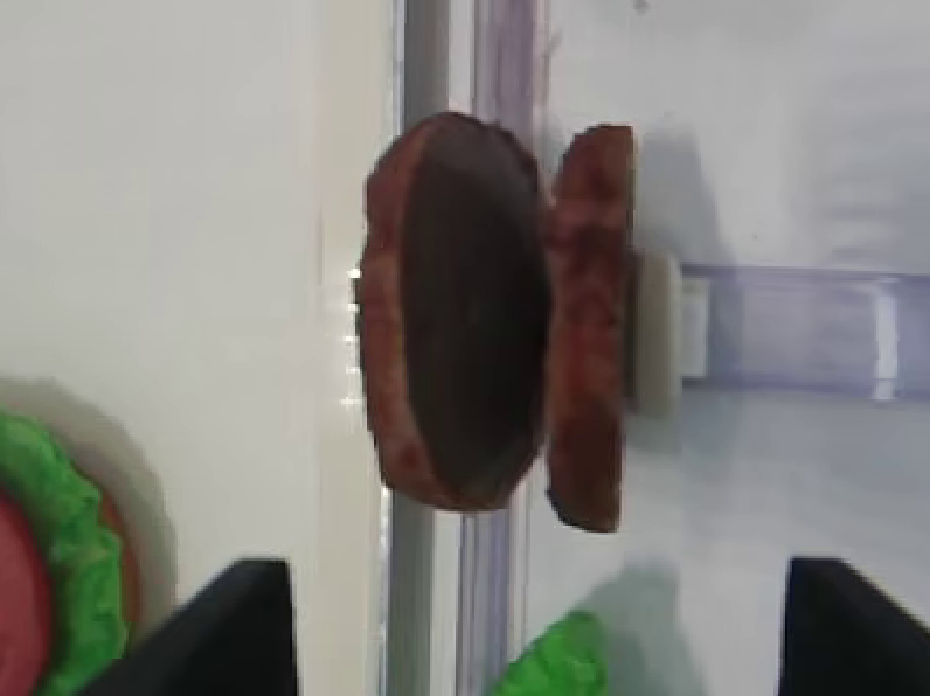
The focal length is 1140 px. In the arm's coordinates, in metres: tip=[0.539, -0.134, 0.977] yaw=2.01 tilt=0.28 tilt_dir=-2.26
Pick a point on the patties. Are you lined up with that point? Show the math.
Patties: pixel (489, 321)
Spot straight below the gripper: (597, 461)
Offset right in the picture ≈ -0.027 m
Offset up in the picture ≈ 0.026 m
Picture right, in the arm's axes = (cos(yaw), sin(yaw)) = (cos(2.01), sin(2.01)) = (-0.425, 0.905)
Picture up, in the arm's axes = (-sin(yaw), cos(yaw)) = (-0.905, -0.425)
Move = offset right · picture right + offset up · picture up = -0.027 · (-0.425, 0.905) + 0.026 · (-0.905, -0.425) = (-0.012, -0.035) m
New position = tip + move = (0.539, -0.134) + (-0.012, -0.035) = (0.527, -0.169) m
Distance to move = √((-0.012)² + (-0.035)²) = 0.037 m
Lined up (within 0.02 m)? 0.037 ≥ 0.02, so no
